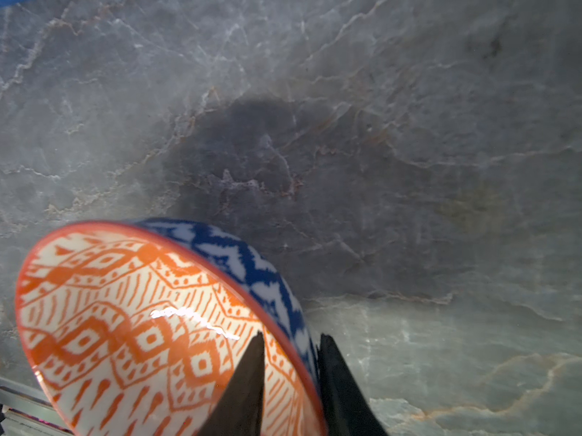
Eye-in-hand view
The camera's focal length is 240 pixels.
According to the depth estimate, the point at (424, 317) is 11.2 cm from the camera.
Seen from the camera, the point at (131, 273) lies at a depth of 11.0 cm.
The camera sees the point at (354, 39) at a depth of 8.6 cm.
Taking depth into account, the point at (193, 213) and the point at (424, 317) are 12.0 cm apart.
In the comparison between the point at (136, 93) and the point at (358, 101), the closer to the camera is the point at (358, 101).
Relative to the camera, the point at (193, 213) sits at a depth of 12.7 cm.
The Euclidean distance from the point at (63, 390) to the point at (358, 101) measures 16.2 cm.
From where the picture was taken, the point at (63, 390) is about 10.3 cm away.
